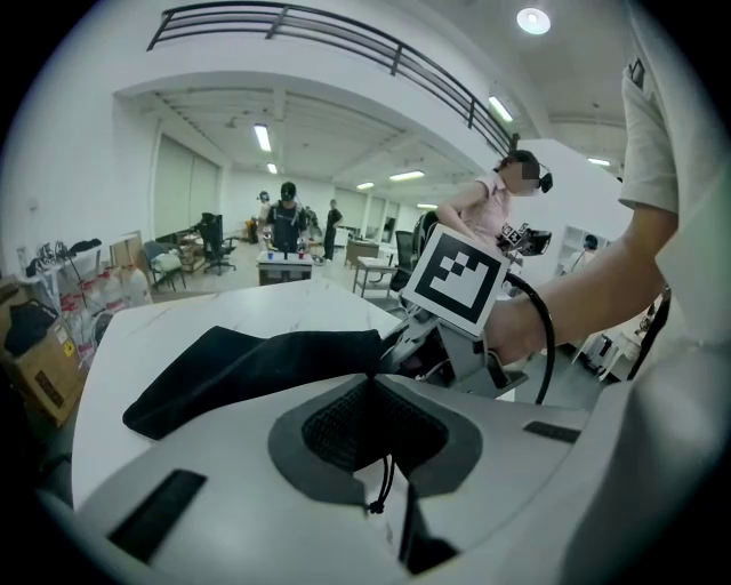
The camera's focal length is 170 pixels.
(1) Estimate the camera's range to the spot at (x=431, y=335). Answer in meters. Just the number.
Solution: 0.134
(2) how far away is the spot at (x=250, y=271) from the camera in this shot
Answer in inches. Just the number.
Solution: 122.2
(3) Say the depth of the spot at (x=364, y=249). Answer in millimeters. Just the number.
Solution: 4442
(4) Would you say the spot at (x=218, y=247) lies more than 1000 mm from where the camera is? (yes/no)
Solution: yes
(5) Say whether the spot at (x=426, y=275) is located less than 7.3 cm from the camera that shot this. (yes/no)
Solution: no
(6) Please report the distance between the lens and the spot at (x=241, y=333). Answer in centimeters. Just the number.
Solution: 30.1
